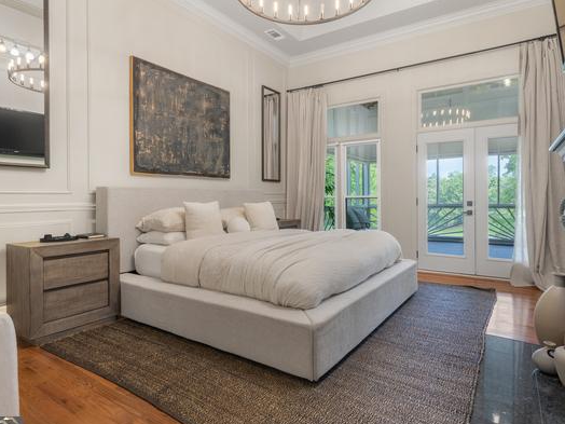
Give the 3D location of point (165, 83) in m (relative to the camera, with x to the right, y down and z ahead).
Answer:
(-1.29, -1.42, 3.79)

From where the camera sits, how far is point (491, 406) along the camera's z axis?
64.0 inches

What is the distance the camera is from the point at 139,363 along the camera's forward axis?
2.10 metres

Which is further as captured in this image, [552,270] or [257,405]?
[552,270]

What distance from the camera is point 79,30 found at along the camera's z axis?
10.1ft

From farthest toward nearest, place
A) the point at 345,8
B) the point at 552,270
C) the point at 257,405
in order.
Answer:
the point at 345,8
the point at 552,270
the point at 257,405

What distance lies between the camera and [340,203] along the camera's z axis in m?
5.41

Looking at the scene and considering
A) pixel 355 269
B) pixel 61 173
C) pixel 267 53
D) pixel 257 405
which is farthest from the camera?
pixel 267 53

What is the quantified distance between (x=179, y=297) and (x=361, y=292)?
1266 millimetres

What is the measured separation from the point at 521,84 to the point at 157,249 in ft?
14.3

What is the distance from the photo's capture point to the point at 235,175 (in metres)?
4.84

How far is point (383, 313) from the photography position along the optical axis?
2.62 meters

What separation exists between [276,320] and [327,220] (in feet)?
12.4

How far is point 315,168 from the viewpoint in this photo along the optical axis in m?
5.36

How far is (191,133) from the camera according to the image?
4085 mm

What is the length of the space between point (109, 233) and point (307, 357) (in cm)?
220

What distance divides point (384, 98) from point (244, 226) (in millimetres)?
2862

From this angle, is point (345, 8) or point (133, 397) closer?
point (133, 397)

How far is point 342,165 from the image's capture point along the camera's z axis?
17.6 feet

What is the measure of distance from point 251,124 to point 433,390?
4.22 m

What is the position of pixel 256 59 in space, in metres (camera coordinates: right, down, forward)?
(-0.39, -2.30, 5.16)

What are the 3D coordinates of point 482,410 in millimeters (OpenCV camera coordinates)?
(951, 942, 1594)

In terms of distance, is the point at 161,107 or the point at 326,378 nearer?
the point at 326,378
